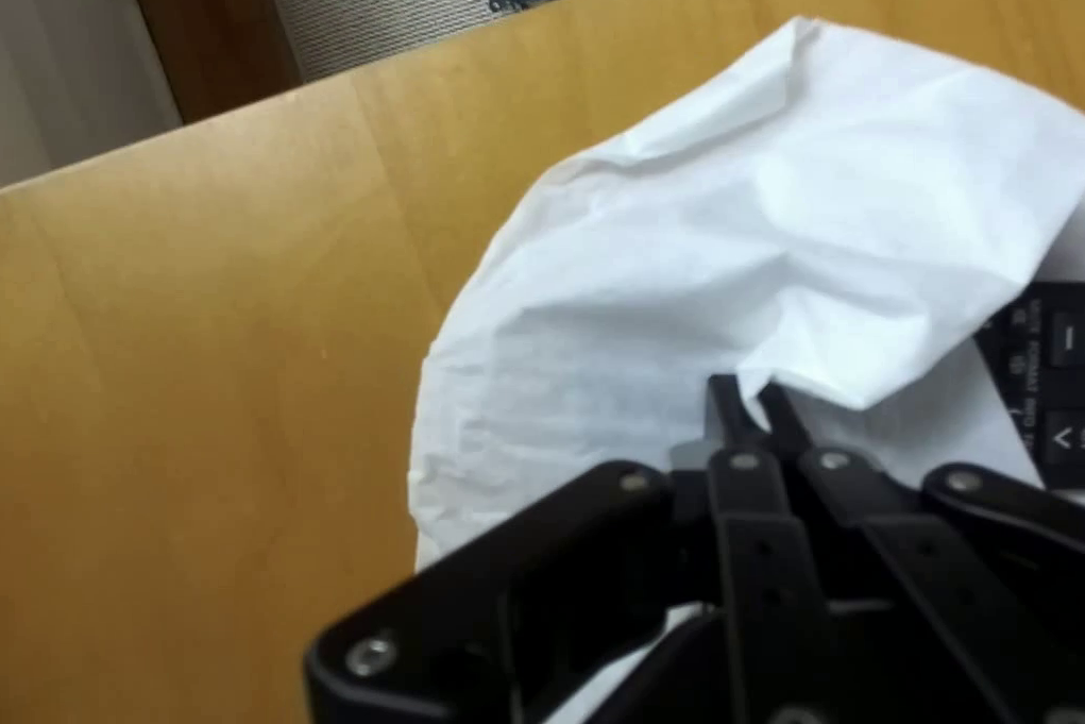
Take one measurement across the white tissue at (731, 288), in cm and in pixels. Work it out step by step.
Real span ≈ 6.6 cm
Opposite edges: (632, 127), (791, 386)
Span in pixels = sqrt((791 - 632)^2 + (386 - 127)^2) = 304 px
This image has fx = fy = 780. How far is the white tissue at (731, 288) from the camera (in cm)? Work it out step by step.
Distance from the camera = focal length * real span / span in pixels = 780 * 6.6 / 304 = 16.9 cm
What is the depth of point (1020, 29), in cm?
19.9
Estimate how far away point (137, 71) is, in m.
0.863
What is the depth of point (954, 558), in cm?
9.6
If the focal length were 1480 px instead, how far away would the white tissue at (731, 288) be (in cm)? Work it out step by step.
Distance from the camera = focal length * real span / span in pixels = 1480 * 6.6 / 304 = 32.1 cm
